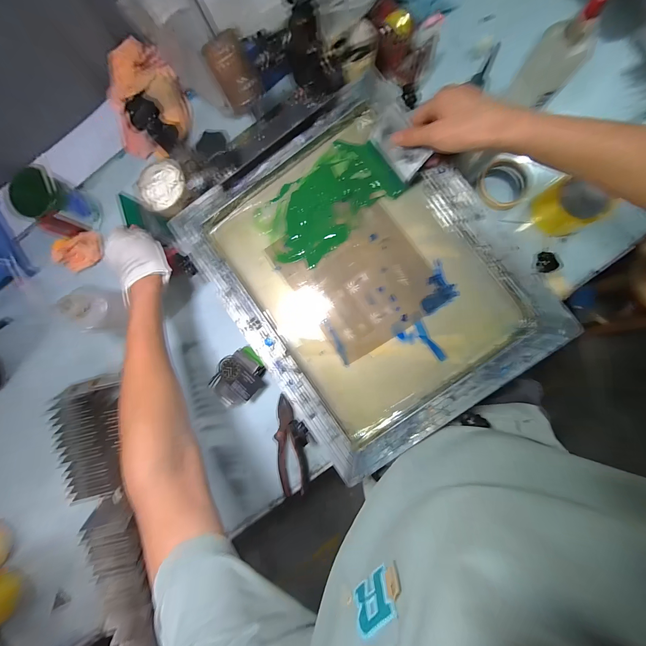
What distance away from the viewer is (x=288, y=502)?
1.12 m

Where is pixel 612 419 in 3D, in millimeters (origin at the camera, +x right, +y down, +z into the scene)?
(1157, 387, 1089)

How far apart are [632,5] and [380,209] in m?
0.59

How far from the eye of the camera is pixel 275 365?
0.42 meters

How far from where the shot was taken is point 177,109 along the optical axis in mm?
552

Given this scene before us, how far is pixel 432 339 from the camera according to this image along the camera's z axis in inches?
16.63

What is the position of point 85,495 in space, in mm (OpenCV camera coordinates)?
(-463, 335, 531)

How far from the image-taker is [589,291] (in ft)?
2.98

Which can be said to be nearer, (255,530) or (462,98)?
(462,98)

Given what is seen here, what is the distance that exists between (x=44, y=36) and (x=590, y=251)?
1.10 metres

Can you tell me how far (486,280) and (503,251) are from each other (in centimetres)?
4.5

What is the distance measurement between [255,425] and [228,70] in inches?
22.29

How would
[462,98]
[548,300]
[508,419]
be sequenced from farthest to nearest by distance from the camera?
1. [508,419]
2. [548,300]
3. [462,98]

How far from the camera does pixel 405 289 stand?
1.395 feet

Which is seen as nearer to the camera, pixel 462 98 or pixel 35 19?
pixel 462 98

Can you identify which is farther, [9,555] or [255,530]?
[255,530]

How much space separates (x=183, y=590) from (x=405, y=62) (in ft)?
2.57

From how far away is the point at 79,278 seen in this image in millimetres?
601

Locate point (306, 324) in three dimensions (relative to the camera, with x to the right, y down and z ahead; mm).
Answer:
(-27, 2, 440)

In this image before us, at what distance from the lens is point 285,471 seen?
514mm

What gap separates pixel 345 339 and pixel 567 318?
0.31 m

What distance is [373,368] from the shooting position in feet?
1.41

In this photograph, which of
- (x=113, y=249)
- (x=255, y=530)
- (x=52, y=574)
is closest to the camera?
(x=113, y=249)
